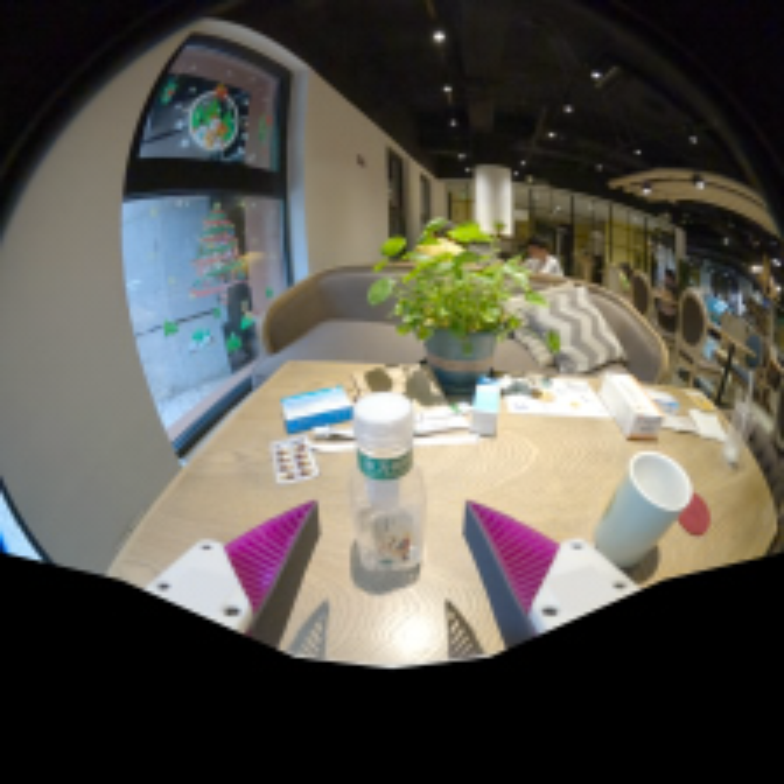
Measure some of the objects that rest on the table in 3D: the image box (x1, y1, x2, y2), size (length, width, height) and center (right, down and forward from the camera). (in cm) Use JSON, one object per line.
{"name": "clear pill bottle", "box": [350, 392, 427, 570], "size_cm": [5.4, 4.2, 16.3], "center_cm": [-0.4, 8.6, 22.2]}

